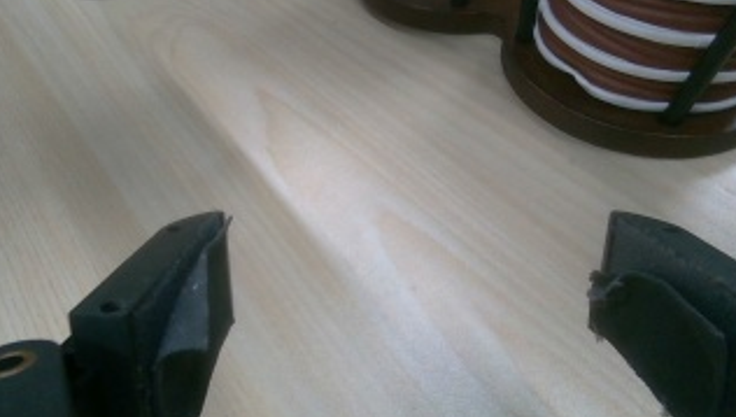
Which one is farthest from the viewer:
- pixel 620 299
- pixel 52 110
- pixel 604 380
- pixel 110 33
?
pixel 110 33

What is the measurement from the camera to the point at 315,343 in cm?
14.7

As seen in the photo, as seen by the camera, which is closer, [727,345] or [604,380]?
[727,345]

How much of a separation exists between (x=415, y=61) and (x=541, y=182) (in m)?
0.081

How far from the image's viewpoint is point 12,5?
0.277m

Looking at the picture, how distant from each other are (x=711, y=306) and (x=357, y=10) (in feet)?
0.710

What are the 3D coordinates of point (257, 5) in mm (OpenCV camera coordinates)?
(-56, -103, 256)

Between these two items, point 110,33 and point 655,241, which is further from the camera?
point 110,33

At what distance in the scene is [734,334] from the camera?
0.063 metres

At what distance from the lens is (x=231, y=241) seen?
17.1 centimetres

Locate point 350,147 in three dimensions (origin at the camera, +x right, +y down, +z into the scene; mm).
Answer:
(-7, -23, 192)

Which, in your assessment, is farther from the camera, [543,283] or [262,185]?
[262,185]

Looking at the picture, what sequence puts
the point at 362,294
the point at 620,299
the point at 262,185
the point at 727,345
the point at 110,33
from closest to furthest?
the point at 727,345 < the point at 620,299 < the point at 362,294 < the point at 262,185 < the point at 110,33

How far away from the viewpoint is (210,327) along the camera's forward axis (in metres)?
0.078

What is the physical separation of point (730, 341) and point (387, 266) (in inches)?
4.10

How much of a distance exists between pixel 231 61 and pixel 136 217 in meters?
0.089

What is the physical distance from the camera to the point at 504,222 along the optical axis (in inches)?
6.58

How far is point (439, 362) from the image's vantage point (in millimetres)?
141

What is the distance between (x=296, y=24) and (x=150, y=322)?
0.207m

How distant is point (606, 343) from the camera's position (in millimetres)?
140

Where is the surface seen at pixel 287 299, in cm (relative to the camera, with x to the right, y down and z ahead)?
(-2.5, 2.8, 15.6)

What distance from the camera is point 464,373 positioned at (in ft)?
0.455
